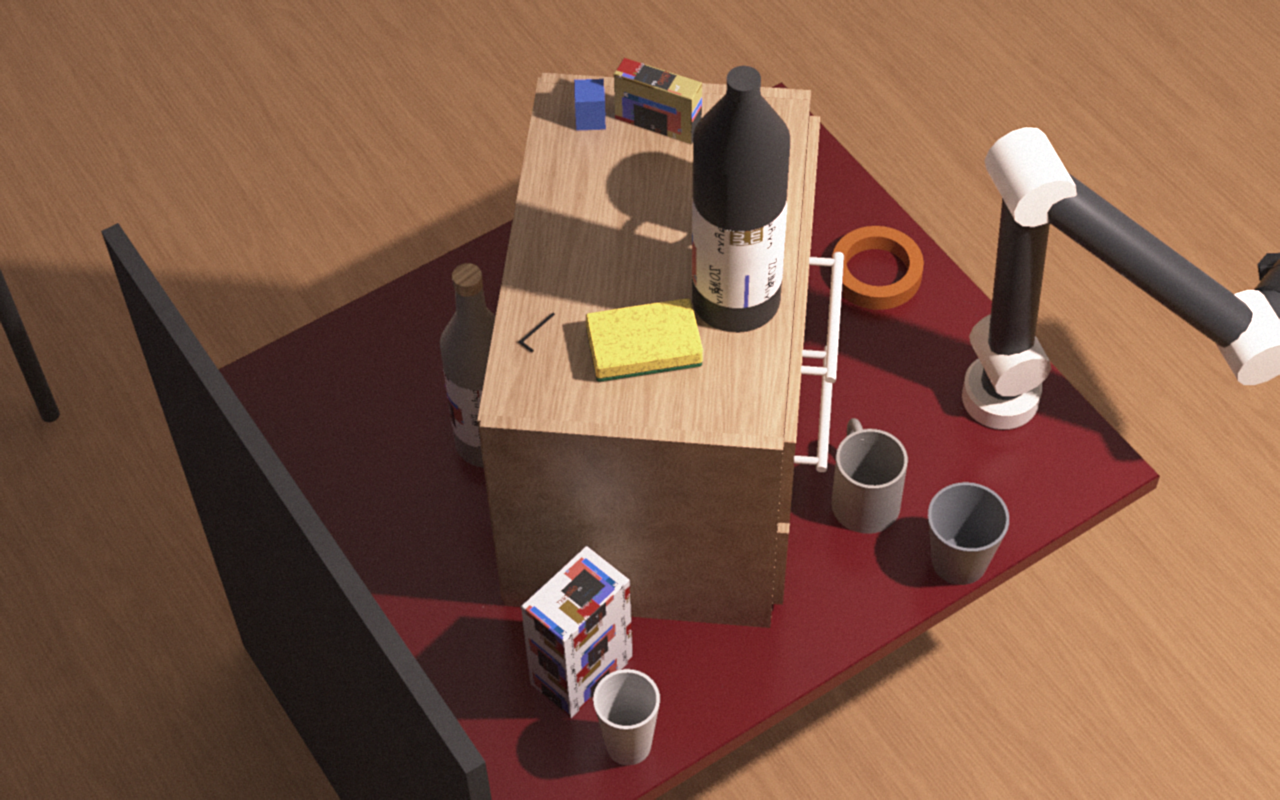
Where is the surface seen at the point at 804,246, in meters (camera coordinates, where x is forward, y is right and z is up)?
(2.195, 0.167, 0.155)

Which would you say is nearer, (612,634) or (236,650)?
(612,634)

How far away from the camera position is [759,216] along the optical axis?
77.73 inches

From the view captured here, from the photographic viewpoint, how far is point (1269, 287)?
227.5cm

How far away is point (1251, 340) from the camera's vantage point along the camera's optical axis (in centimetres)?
219.4

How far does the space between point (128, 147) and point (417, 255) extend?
53.9 cm

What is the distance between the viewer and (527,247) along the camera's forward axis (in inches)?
85.80

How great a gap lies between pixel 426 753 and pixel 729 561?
1.234 ft

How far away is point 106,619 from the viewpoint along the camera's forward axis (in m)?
3.036

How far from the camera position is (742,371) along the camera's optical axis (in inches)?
82.18

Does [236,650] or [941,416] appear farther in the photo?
[236,650]

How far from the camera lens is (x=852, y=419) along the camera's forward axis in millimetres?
2378

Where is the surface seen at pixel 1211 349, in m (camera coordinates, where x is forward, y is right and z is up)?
(3.275, 0.863, 0.076)

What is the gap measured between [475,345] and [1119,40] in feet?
5.821

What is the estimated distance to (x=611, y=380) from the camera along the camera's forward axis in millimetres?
2082

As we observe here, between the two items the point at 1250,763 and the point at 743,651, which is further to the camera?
the point at 1250,763

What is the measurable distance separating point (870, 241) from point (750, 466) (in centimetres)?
61.6

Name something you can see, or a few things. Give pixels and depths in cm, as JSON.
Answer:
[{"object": "sponge", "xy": [643, 340], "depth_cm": 207.9}, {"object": "box", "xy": [657, 100], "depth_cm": 222.2}]
